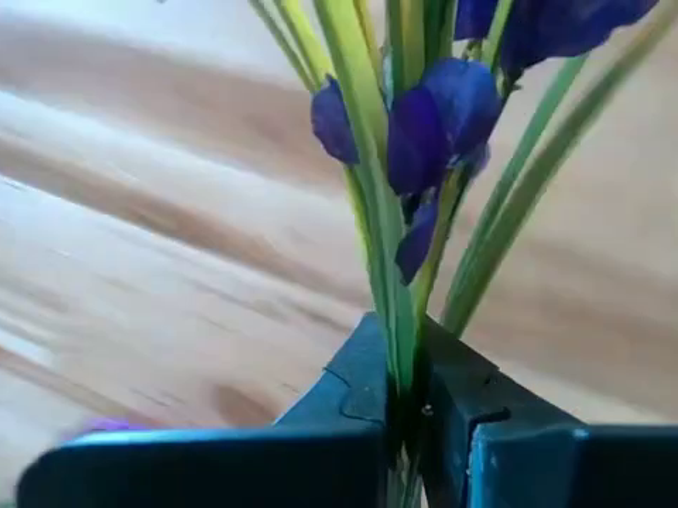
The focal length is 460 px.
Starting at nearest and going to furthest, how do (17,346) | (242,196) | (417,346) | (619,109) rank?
1. (417,346)
2. (619,109)
3. (242,196)
4. (17,346)

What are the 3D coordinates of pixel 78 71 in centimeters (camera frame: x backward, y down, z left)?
(-24.6, -9.6, 13.6)

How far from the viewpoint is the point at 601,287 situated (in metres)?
0.18

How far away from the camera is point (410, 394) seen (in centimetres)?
8.7

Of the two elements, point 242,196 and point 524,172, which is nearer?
point 524,172

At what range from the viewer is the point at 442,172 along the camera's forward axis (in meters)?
0.08

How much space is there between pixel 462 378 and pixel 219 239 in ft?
0.57

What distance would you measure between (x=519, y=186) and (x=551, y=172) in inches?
0.56

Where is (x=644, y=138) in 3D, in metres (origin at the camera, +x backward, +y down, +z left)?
(-0.176, -0.046, -0.123)

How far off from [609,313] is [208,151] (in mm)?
193

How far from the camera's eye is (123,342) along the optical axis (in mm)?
237

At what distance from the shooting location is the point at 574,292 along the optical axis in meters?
0.18

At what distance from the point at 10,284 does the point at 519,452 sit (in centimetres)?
28.6

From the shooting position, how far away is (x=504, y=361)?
18.9 cm

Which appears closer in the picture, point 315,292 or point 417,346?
point 417,346

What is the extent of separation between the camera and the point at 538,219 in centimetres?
18.7

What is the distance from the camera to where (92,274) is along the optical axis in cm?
24.2

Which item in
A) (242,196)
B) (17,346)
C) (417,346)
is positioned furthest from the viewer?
(17,346)

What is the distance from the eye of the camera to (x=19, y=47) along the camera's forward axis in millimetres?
256

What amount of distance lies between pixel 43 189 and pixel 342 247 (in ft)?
0.55

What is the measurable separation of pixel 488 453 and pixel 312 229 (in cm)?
16.5

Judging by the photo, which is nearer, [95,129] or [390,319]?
[390,319]

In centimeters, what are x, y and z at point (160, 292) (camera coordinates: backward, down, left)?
(-23.2, 1.9, 8.8)
